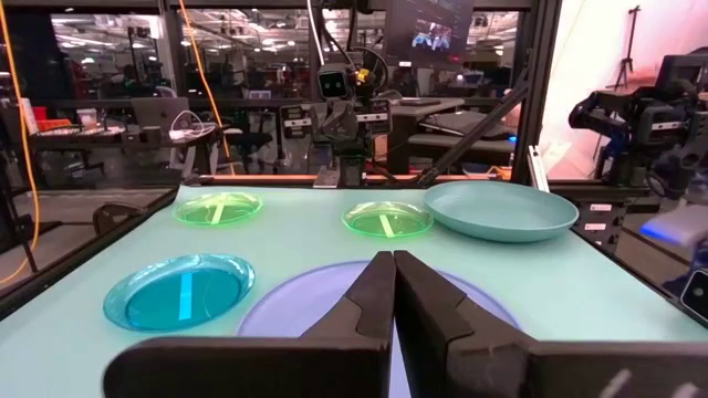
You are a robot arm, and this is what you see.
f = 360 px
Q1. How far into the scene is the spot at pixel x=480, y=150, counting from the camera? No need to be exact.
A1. Roughly 1011 millimetres

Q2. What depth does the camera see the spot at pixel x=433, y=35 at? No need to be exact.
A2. Roughly 1153 millimetres

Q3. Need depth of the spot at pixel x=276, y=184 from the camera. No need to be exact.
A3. Roughly 830 millimetres

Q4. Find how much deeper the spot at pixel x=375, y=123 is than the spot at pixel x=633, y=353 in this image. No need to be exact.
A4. Roughly 564 millimetres

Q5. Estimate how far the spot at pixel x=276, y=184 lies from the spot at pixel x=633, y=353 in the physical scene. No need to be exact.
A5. Roughly 826 millimetres

